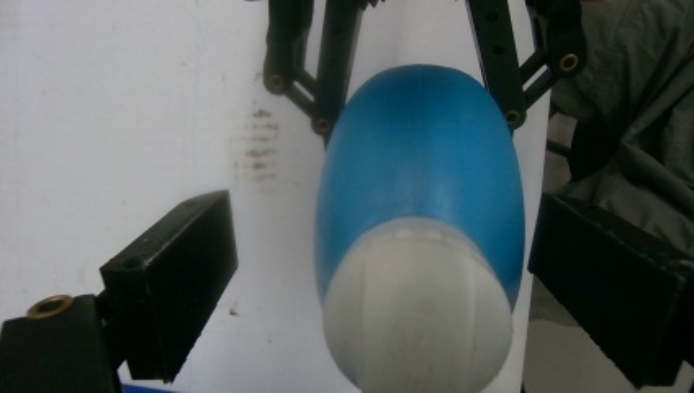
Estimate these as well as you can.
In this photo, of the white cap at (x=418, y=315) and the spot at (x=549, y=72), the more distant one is the spot at (x=549, y=72).
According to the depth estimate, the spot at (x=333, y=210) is 0.088 meters from the camera.
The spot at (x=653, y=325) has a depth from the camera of 0.062 meters.
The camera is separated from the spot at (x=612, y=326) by 0.071 meters.
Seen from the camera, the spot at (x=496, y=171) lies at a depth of 0.082 meters.
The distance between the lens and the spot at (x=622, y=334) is 0.068 meters.
